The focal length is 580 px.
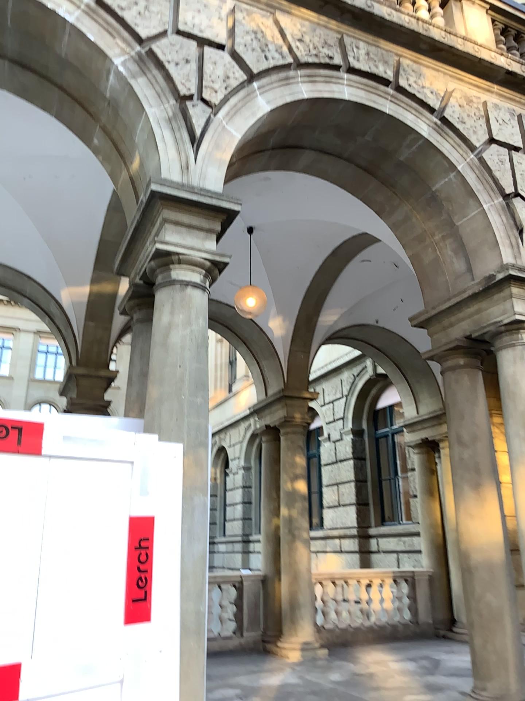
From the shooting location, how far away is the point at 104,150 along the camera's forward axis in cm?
474

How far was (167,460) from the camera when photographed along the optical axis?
309cm

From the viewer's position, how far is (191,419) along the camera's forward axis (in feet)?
11.0

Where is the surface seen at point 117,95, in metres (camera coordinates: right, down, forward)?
(-1.01, -1.74, 4.11)

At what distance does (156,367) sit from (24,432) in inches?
40.8

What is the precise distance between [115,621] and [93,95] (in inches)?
142

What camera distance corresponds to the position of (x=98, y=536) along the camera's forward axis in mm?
2781

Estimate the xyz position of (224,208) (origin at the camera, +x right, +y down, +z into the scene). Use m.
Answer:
(-0.24, -0.89, 3.83)

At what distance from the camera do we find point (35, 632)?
8.11ft

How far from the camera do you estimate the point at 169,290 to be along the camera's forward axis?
12.4 feet

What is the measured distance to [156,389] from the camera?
3.48 metres

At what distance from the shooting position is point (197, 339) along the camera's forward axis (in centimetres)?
358

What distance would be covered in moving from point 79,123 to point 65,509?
10.7 ft

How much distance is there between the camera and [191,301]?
365 cm

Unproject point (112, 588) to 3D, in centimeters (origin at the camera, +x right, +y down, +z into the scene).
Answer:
(-71, 117, 277)
